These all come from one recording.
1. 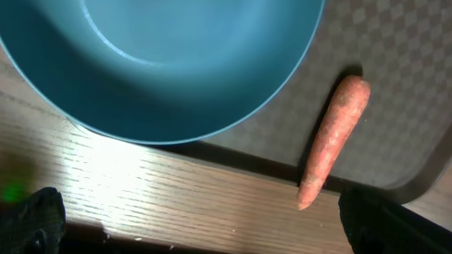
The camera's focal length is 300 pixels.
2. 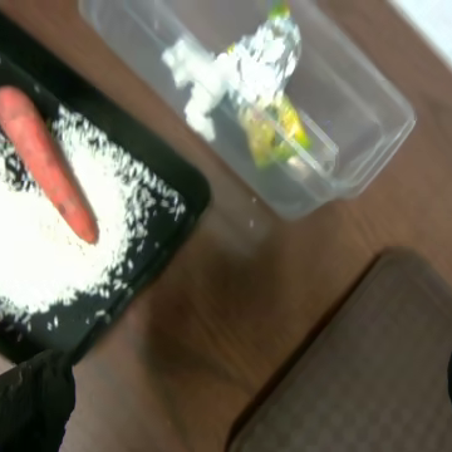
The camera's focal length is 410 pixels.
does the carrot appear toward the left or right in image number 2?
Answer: left
